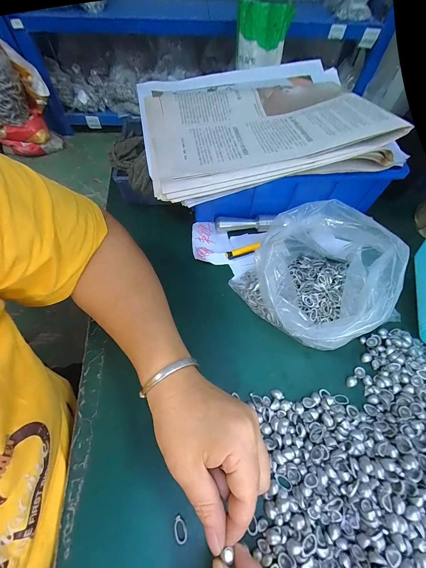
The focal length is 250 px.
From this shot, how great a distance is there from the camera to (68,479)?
0.735 ft

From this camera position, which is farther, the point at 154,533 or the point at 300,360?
the point at 300,360

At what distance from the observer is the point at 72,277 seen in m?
0.23

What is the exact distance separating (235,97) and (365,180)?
20.9 centimetres

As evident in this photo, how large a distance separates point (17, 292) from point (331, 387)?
0.32 metres

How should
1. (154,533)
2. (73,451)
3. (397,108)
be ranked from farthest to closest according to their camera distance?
(397,108)
(73,451)
(154,533)

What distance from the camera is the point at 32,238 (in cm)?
18.4

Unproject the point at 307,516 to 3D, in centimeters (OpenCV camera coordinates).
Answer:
(8.0, 19.8, 21.4)

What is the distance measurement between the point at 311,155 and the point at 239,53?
1.17 meters

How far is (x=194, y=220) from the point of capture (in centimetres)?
37.5

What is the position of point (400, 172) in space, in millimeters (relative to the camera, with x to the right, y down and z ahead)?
(238, -141, 319)

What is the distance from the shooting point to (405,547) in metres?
0.19

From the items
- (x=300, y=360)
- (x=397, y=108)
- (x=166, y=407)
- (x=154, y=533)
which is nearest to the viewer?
(x=166, y=407)

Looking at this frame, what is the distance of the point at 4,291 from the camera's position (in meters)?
0.20

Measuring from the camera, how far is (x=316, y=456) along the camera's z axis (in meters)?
0.23

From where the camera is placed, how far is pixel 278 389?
26.8cm

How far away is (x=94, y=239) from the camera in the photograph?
0.784 feet

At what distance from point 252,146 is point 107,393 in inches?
12.48

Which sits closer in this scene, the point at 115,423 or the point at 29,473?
the point at 29,473

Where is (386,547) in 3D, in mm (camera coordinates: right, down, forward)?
(134, 203, 194)

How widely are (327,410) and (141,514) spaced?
194 mm

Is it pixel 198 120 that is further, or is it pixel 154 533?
pixel 198 120

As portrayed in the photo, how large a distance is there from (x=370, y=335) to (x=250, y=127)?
29.4 cm
